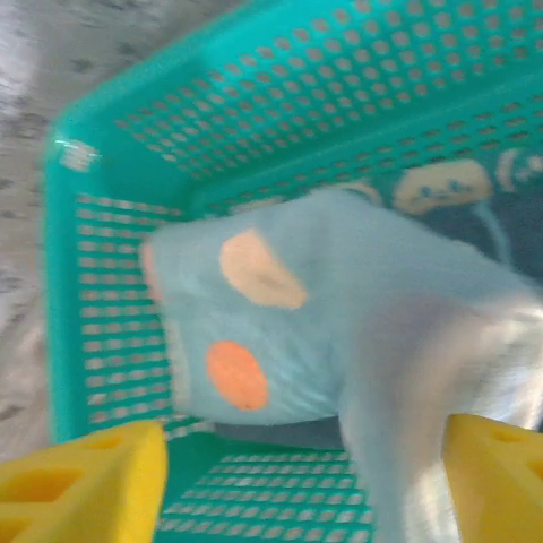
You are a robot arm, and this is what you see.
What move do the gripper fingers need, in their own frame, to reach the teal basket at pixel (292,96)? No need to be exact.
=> 0.00 m left; 0.05 m up; 0.20 m forward
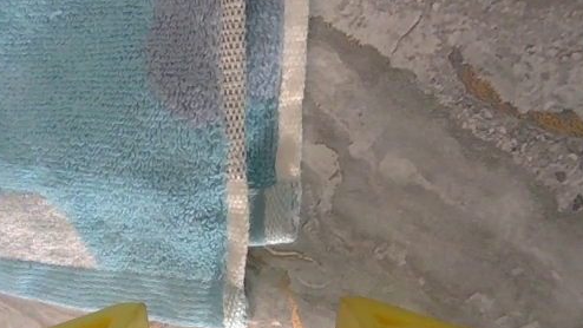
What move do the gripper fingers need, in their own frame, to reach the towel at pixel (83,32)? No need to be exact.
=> 0.04 m left; 0.05 m up; 0.06 m forward
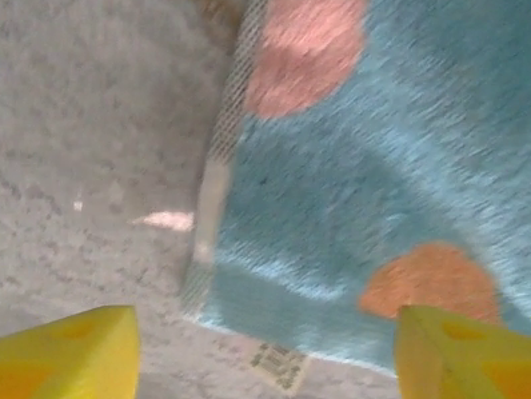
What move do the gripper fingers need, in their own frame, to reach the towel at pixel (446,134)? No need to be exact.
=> 0.04 m right; 0.02 m up; 0.04 m forward
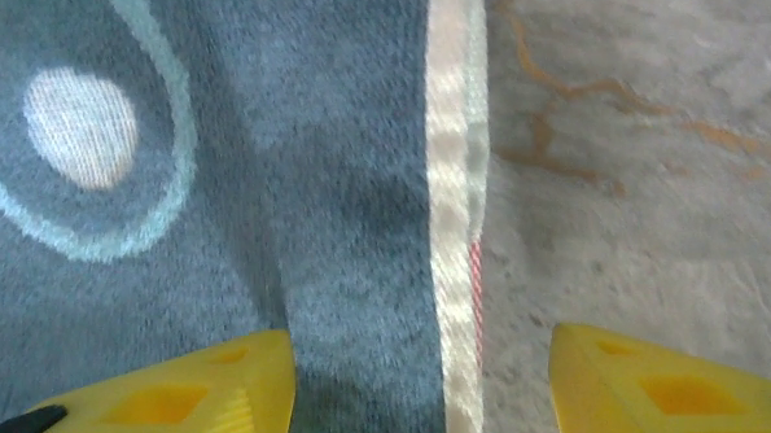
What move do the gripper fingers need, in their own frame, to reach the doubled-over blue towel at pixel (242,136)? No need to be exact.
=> 0.03 m left; 0.04 m up; 0.02 m forward
